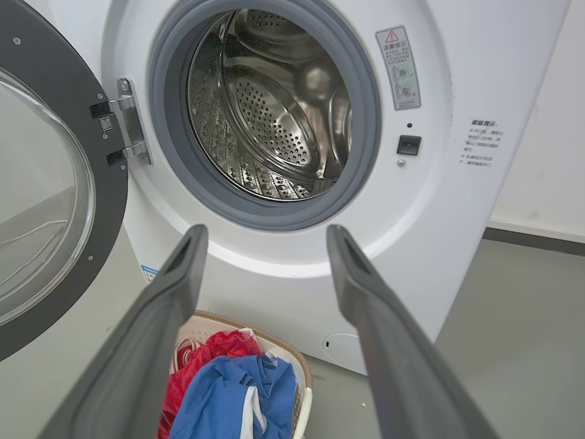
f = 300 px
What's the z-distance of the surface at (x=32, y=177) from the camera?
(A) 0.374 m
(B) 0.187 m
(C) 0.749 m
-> A
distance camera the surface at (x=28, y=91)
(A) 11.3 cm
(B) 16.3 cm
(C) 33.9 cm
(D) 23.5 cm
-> C
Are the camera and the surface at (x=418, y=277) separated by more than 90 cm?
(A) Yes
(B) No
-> B
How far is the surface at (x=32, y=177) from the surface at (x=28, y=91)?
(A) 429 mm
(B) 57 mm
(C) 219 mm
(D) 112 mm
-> D
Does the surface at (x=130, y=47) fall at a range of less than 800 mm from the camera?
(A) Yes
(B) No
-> A
